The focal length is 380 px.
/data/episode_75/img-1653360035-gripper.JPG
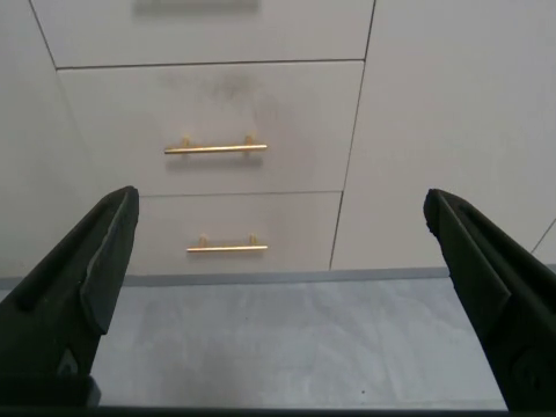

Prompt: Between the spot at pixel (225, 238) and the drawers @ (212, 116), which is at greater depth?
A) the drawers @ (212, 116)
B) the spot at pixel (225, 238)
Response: B) the spot at pixel (225, 238)

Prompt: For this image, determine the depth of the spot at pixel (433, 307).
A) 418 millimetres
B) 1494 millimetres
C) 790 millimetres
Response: C) 790 millimetres

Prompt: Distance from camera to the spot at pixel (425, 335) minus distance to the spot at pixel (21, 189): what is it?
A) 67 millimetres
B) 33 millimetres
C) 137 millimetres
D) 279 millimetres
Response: C) 137 millimetres

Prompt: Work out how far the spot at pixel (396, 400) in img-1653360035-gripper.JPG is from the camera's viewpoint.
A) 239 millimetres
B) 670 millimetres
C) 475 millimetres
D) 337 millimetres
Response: B) 670 millimetres

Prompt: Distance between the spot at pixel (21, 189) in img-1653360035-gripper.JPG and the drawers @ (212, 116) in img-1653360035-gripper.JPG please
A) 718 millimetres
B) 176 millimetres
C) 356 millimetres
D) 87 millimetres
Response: C) 356 millimetres

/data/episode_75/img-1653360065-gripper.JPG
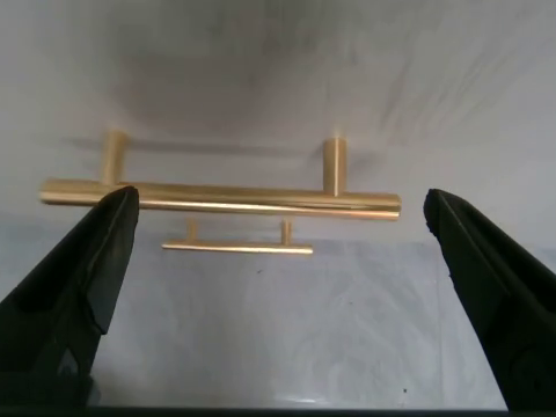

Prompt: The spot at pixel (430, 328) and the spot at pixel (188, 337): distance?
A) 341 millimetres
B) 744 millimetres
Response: A) 341 millimetres

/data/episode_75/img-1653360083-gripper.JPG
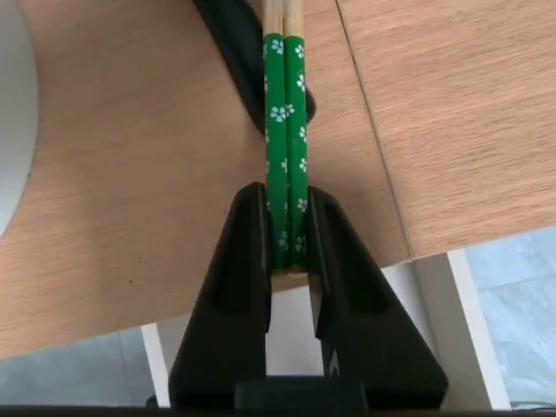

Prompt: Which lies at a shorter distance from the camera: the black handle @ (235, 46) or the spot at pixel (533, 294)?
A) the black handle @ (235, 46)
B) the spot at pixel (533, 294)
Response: A) the black handle @ (235, 46)

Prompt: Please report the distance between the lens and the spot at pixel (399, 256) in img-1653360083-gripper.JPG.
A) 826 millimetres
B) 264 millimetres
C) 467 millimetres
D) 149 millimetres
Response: D) 149 millimetres

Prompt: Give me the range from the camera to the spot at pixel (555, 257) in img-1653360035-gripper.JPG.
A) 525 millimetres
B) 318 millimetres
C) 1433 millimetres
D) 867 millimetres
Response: D) 867 millimetres

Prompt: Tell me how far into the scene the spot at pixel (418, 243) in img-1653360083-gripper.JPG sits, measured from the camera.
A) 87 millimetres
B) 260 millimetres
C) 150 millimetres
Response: C) 150 millimetres

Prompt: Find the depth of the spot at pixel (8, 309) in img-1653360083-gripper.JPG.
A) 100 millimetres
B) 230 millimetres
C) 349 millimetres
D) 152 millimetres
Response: D) 152 millimetres

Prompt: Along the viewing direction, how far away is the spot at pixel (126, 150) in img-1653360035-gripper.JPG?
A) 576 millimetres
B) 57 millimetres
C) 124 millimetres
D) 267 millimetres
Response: A) 576 millimetres

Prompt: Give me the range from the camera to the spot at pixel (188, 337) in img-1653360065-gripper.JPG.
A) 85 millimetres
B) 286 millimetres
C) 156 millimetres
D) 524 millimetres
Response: D) 524 millimetres

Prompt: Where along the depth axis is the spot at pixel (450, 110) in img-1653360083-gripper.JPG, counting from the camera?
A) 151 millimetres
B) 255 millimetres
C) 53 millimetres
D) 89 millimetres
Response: A) 151 millimetres

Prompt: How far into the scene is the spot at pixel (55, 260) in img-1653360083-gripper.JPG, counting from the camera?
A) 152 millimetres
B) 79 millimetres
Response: A) 152 millimetres

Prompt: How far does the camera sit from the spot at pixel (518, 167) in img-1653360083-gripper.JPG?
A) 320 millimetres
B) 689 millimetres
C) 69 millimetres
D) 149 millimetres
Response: D) 149 millimetres

